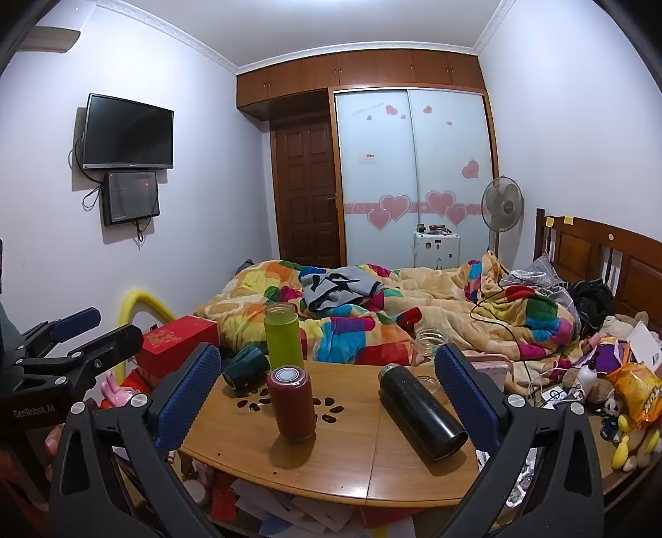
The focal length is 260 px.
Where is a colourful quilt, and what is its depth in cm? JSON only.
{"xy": [463, 301], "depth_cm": 93.4}
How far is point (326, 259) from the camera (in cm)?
317.6
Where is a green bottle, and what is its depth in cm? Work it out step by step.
Location: (281, 320)
Edge pixels: (266, 338), (299, 334)
Size in the image = √((299 − 266)² + (338 − 334)²) = 33 px
True size ≈ 5.8 cm
Depth = focal length × true size ÷ size in the image = 260 × 5.8 ÷ 33 = 45.7 cm
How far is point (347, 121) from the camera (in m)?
2.131
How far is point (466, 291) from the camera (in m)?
1.052
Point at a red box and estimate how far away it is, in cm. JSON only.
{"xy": [169, 344], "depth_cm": 62.7}
